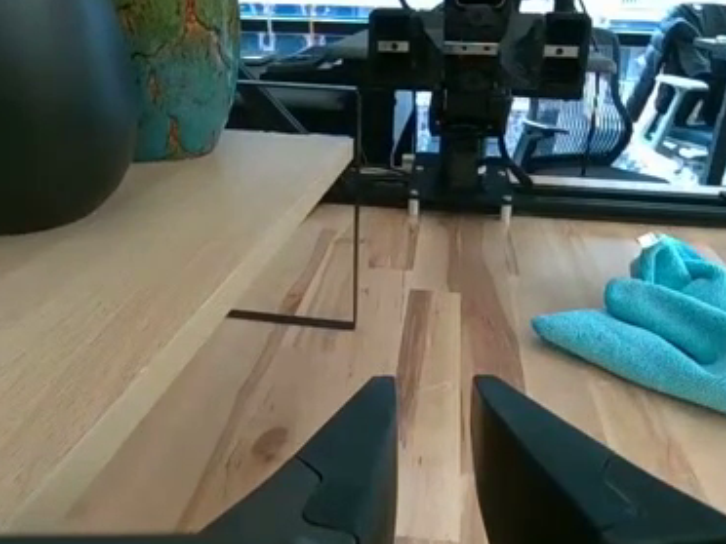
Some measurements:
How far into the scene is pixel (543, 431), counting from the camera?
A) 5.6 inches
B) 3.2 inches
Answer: B
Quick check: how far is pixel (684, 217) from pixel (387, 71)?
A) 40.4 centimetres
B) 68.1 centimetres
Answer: A
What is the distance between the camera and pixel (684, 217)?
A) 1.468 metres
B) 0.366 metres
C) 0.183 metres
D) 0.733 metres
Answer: D
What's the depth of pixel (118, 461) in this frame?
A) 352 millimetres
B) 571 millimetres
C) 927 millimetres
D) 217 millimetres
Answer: A
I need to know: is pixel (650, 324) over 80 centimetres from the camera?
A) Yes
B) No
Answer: B
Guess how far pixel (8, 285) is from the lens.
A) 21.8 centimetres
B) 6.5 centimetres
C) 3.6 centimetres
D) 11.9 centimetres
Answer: A
